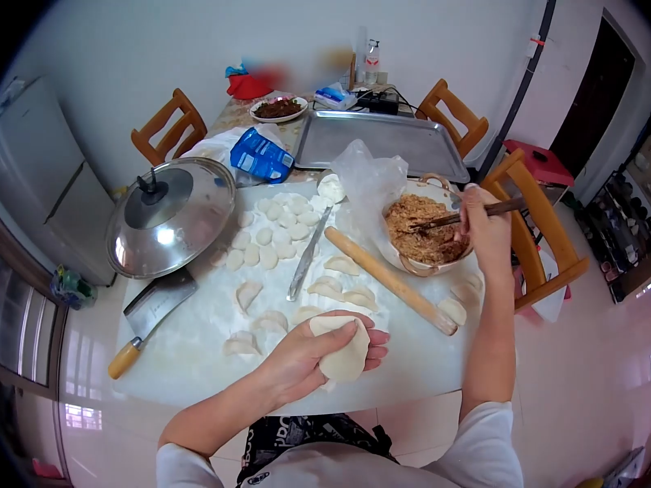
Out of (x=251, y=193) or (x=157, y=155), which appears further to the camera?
(x=157, y=155)

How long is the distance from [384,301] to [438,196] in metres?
0.238

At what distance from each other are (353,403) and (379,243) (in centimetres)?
24.9

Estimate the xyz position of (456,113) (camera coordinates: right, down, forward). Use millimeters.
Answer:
(502, -526, 789)

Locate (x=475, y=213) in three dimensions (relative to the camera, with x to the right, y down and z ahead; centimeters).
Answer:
(17.3, -3.8, 25.3)

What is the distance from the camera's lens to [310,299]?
1.320 ft

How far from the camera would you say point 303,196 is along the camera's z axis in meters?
0.533

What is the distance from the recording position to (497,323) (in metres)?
0.247

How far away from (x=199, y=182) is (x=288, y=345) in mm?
354

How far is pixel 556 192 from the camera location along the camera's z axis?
1.019 meters

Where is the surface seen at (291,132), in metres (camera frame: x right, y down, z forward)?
(-0.112, -0.357, 0.741)

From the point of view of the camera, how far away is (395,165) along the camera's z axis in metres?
0.381

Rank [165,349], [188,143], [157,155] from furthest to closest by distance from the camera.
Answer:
[188,143] > [157,155] > [165,349]

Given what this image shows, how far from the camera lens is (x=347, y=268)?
1.388 ft

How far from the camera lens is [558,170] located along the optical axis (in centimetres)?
97.3

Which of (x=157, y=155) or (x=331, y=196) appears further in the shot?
(x=157, y=155)

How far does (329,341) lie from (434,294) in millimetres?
258

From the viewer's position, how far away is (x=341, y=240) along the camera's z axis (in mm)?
445

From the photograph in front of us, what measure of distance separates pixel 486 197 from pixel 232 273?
0.417 m

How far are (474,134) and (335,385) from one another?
82.5cm

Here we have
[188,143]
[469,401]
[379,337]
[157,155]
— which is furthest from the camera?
[188,143]

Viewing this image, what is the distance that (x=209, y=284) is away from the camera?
1.368ft
